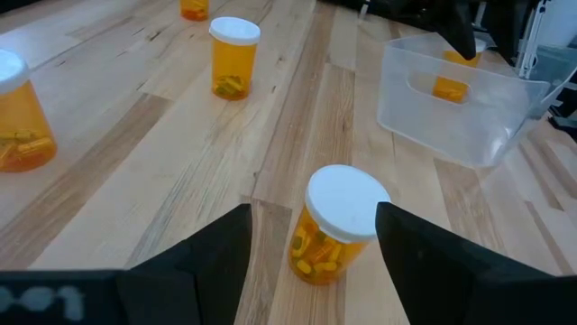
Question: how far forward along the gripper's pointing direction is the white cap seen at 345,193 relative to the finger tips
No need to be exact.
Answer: 0.04 m.

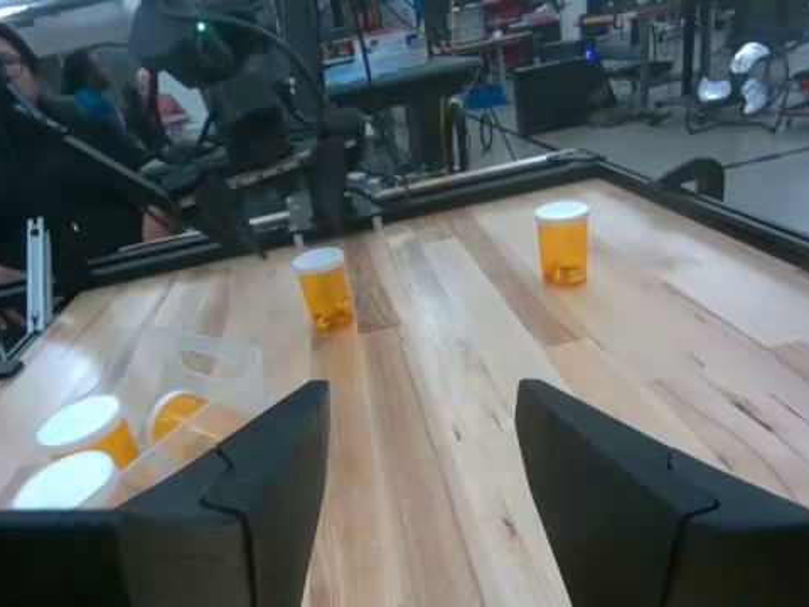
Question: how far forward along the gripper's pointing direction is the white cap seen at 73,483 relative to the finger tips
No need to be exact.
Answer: 0.11 m.

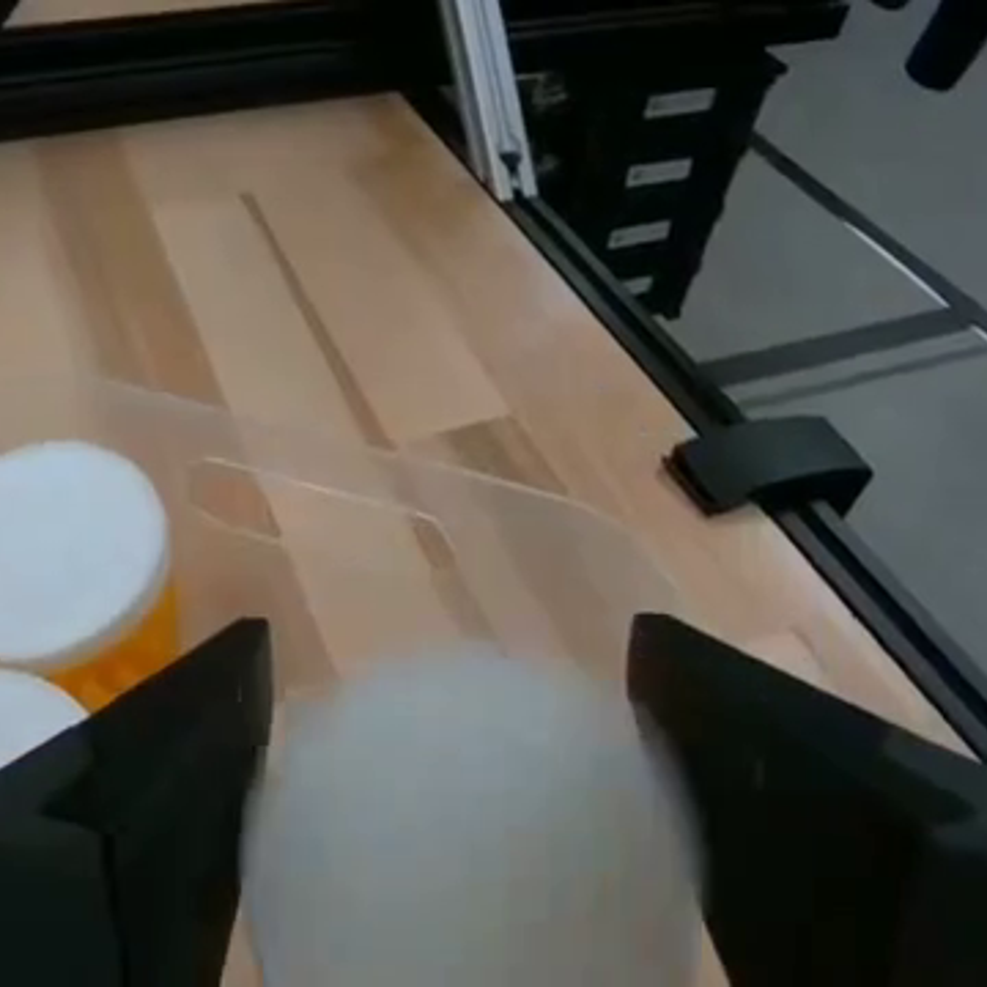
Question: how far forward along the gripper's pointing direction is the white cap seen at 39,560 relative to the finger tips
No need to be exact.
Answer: 0.04 m.

